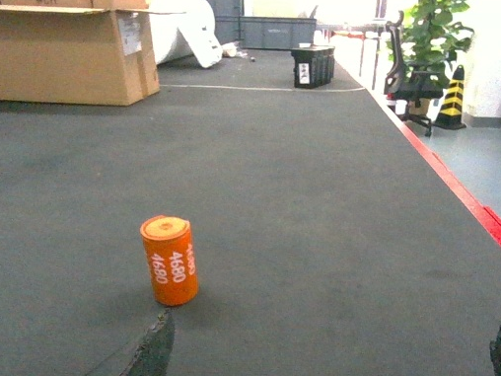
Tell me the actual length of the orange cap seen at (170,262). ~3.5in.
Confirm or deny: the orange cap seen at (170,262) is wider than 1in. Yes.
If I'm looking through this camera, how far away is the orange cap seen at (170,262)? ~14.3in.
